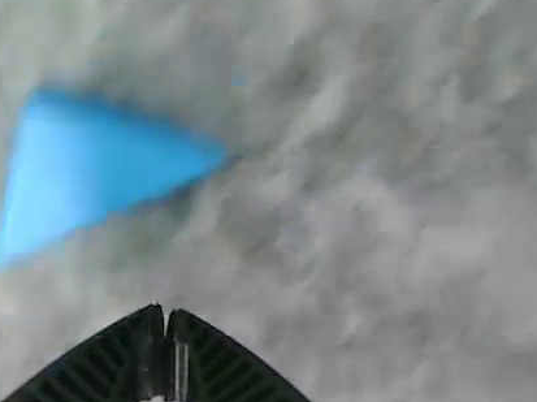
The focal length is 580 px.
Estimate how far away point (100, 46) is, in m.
0.100
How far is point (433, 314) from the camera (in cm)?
12.6
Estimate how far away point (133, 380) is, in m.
0.110
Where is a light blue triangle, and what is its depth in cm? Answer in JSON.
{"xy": [89, 171], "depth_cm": 11.2}
